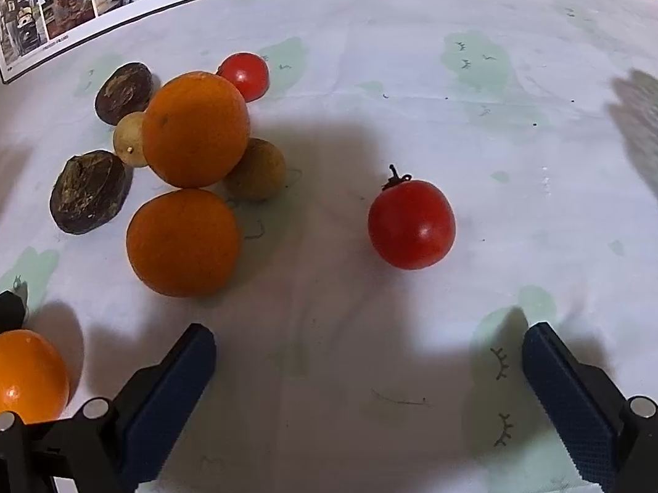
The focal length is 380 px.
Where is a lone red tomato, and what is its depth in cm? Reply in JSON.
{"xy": [411, 224], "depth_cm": 11.2}
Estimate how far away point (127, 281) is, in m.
0.124
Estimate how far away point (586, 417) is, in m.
0.066
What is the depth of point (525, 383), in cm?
10.2
